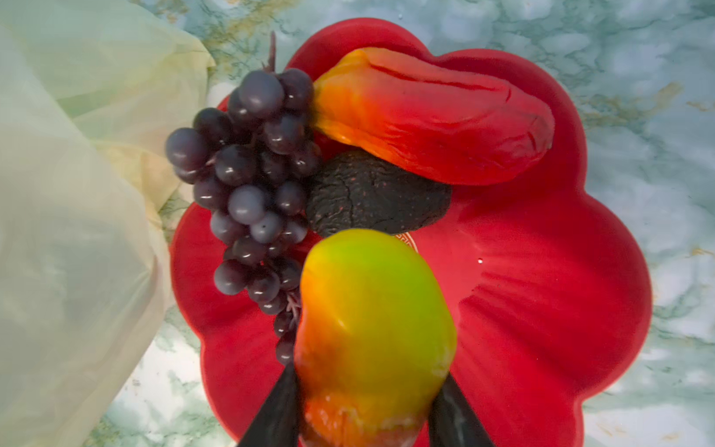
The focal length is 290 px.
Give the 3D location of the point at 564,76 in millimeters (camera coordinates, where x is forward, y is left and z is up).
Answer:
(165, -119, 80)

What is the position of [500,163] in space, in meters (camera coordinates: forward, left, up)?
(0.109, -0.054, 0.021)

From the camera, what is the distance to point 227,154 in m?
0.135

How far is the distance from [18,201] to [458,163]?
0.170 meters

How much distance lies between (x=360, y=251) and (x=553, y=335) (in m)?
0.127

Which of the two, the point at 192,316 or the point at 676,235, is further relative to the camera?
the point at 192,316

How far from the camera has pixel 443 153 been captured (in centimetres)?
11.6

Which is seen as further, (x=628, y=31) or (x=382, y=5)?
(x=382, y=5)

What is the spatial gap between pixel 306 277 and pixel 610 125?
18.5 cm

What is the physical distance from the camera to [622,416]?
0.559ft

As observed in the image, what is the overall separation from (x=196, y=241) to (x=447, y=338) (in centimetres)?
17.9

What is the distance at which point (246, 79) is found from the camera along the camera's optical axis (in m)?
0.119

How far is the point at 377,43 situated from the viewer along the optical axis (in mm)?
146

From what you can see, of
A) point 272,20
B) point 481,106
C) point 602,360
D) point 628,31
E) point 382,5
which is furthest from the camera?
point 272,20

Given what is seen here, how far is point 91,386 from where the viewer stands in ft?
0.449

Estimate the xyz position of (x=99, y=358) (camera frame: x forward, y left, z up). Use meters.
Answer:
(0.140, 0.120, -0.058)

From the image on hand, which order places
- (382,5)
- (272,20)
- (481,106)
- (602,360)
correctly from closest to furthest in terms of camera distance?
(481,106), (602,360), (382,5), (272,20)

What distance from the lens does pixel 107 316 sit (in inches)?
5.65

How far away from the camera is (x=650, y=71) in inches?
6.03

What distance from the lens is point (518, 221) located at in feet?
0.520

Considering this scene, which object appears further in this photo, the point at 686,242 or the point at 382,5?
the point at 382,5

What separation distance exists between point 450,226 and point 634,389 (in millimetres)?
130

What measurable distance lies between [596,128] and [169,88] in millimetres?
290
